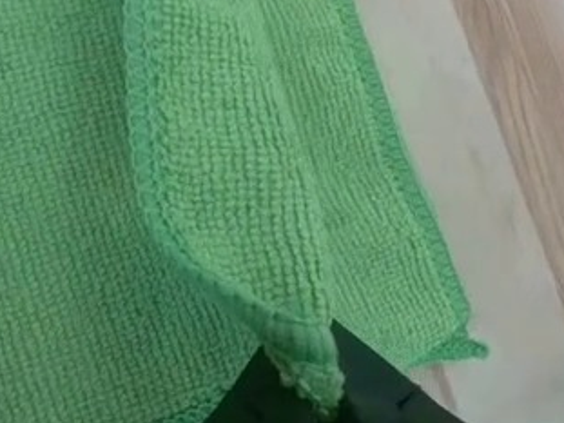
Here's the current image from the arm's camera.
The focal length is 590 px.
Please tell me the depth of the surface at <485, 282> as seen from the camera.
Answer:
It's about 166 millimeters away.
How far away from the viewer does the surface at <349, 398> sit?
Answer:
74 millimeters from the camera.
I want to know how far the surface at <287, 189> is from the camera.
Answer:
Depth: 107 millimeters.
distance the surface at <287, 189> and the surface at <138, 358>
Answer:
51 millimeters or so.
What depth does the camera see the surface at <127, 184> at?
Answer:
Approximately 129 millimeters.
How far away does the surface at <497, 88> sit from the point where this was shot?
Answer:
176 millimeters, roughly.
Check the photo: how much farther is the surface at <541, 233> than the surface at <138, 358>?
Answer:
51 millimeters more distance.
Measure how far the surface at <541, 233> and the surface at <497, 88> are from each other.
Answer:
About 44 millimeters apart.
